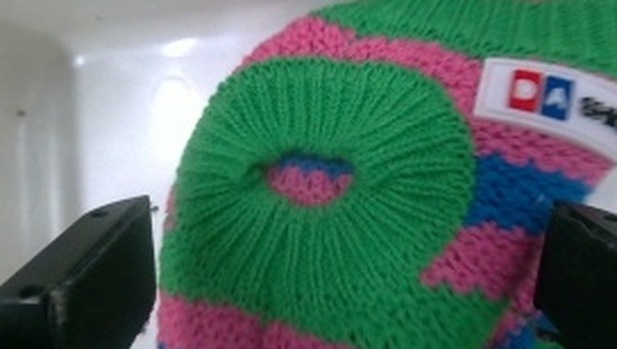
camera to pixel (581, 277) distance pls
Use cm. 8.0 centimeters
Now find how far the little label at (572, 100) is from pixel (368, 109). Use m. 0.039 meters
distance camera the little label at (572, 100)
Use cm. 9.7 centimeters
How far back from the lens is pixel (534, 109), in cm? 9.7 centimeters
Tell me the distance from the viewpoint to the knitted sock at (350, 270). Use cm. 9.9 centimeters
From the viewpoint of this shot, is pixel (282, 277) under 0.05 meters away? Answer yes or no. no
